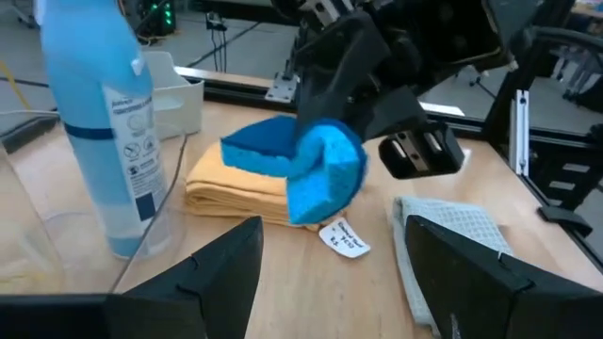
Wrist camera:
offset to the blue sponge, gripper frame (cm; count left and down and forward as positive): (1.4, -1.2, 4.0)
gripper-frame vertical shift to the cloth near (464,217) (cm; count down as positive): 10.5
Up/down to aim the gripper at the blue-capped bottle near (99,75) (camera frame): up
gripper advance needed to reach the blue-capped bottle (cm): 9.6
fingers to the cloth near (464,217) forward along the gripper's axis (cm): 20.1
